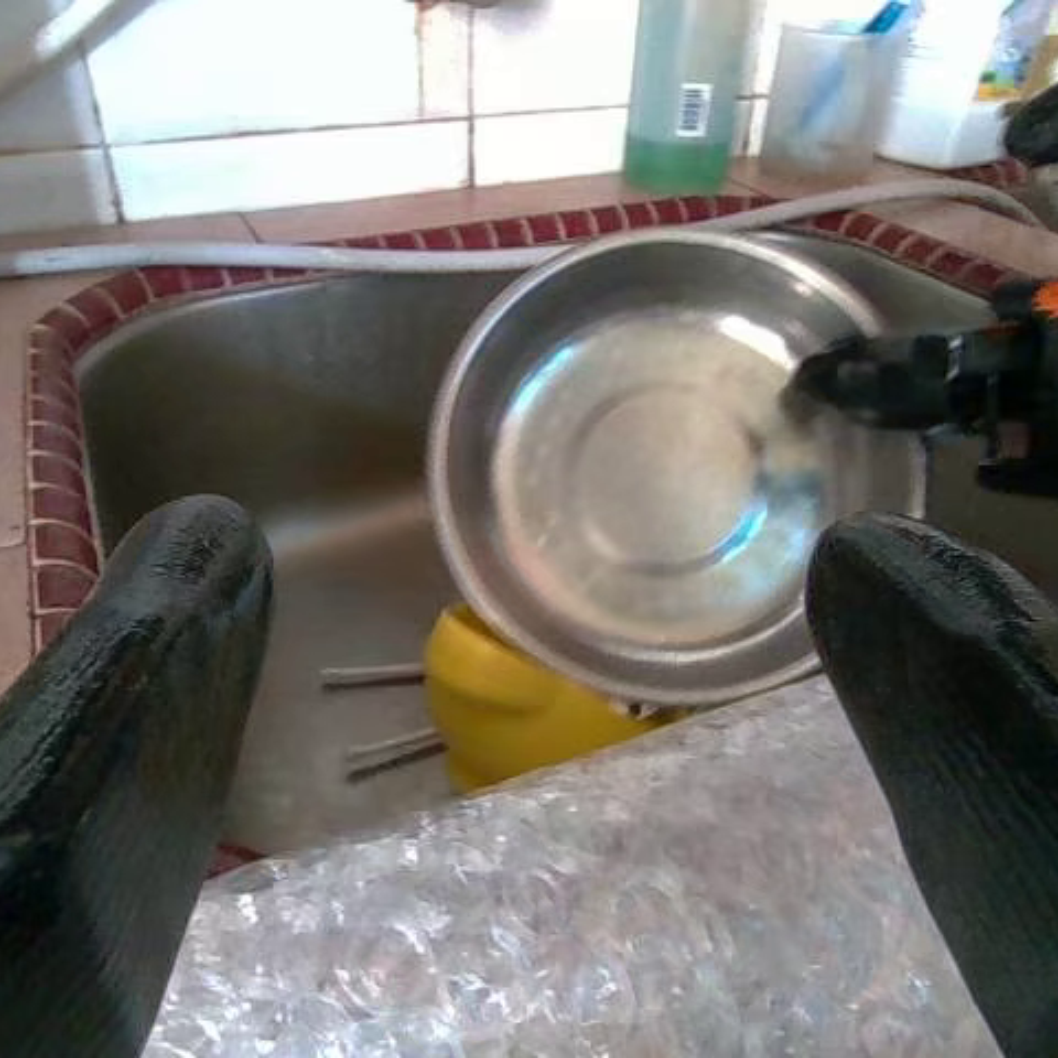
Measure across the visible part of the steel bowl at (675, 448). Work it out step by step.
Actual span ≈ 15.3 cm
Edges: (536, 656), (801, 260)
Span in pixels = √((801 - 536)² + (656 - 260)²) = 476 px
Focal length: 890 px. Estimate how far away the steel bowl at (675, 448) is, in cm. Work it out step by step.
Distance = focal length × actual span / span in pixels = 890 × 15.3 / 476 = 28.6 cm
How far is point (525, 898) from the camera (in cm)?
12.5
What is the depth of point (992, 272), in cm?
42.8
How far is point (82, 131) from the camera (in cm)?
41.9
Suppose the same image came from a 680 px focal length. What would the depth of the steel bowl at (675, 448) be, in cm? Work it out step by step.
Distance = focal length × actual span / span in pixels = 680 × 15.3 / 476 = 21.9 cm
